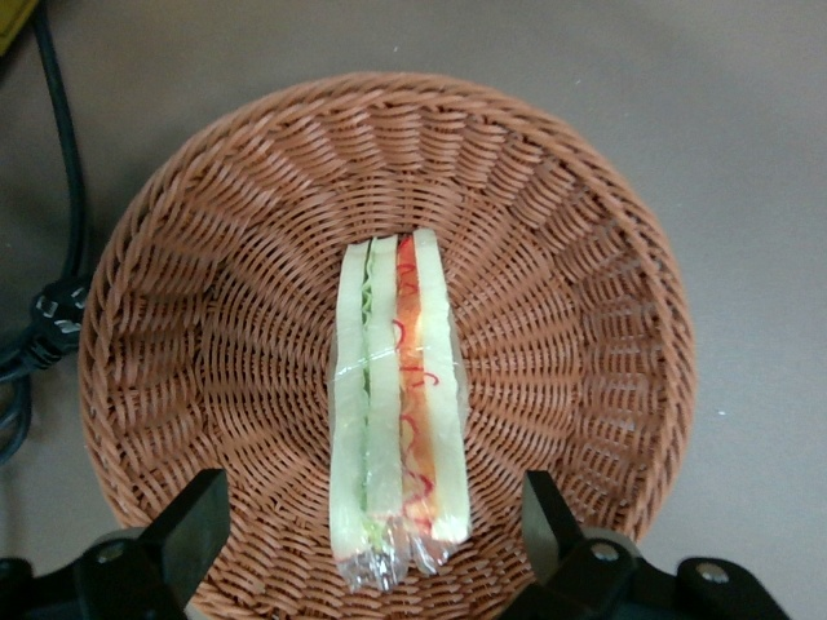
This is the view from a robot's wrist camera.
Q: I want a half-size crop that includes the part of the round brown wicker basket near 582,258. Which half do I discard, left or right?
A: left
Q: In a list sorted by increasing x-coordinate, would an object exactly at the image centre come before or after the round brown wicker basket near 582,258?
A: before
